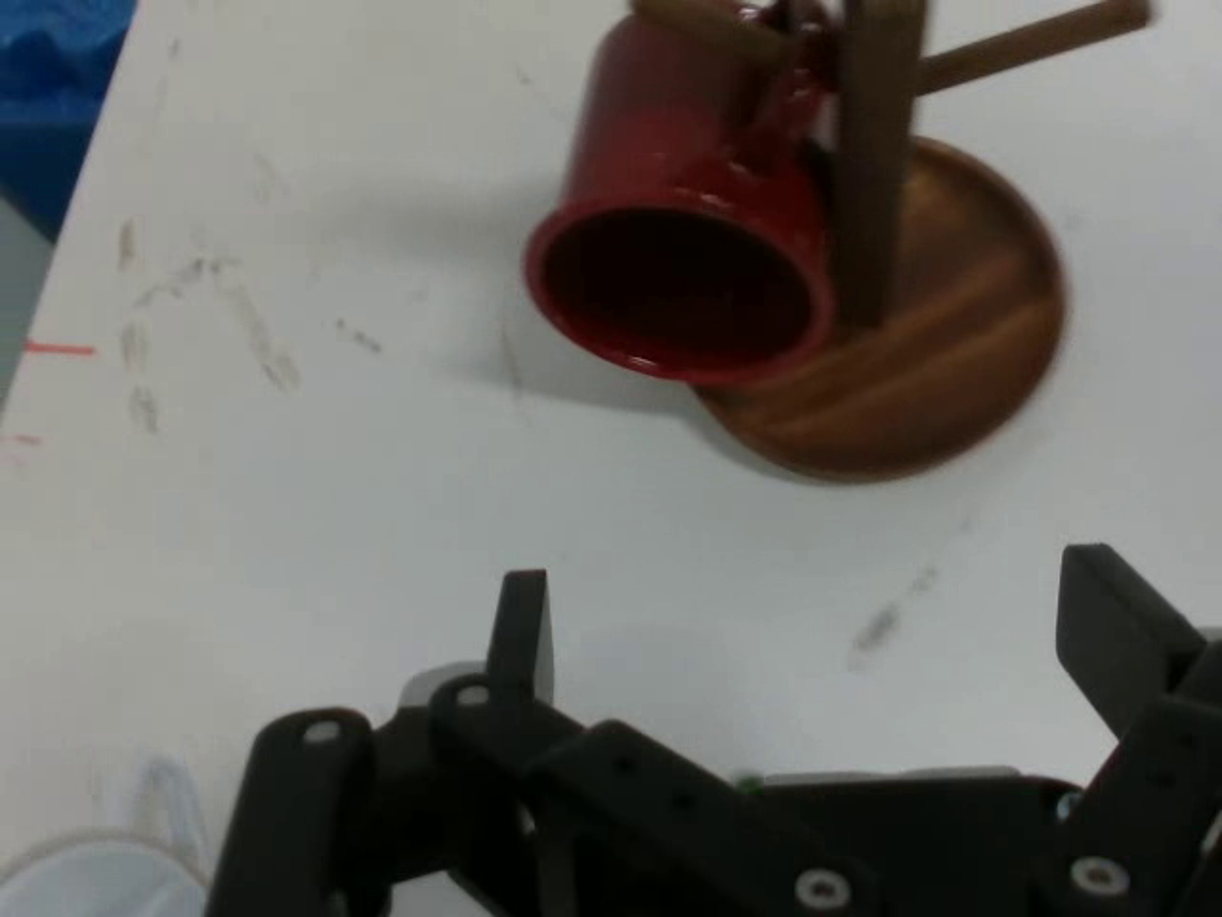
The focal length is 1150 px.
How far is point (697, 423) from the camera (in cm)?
44.0
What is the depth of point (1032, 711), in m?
0.386
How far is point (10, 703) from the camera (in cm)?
42.7
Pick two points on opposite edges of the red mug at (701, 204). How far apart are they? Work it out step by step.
Physical size ≈ 7.9 cm
Edge pixels: (564, 185), (825, 222)
Size in the image = √((825 − 564)² + (222 − 185)²) = 264 px
